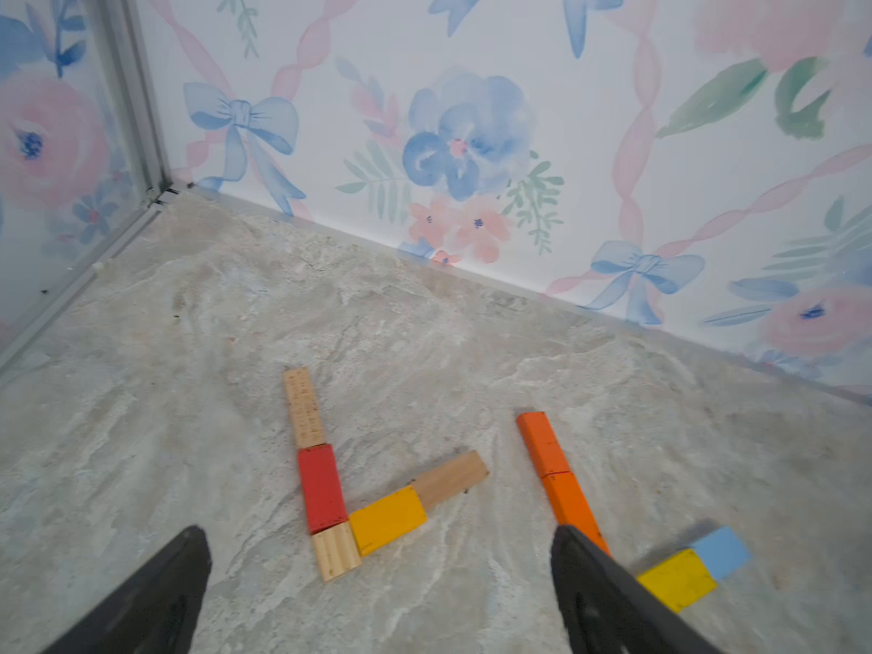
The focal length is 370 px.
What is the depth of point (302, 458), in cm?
30.3
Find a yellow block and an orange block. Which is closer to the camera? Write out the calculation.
Yellow block: pixel (387, 519), depth ≈ 29.0 cm
Orange block: pixel (540, 439), depth ≈ 36.6 cm
Compare the depths: 29.0 < 36.6
Closer: yellow block
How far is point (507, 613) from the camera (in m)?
0.28
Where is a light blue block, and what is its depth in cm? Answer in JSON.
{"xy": [722, 552], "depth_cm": 33.9}
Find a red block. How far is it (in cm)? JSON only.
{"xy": [322, 489], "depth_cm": 29.2}
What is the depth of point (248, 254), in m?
0.45
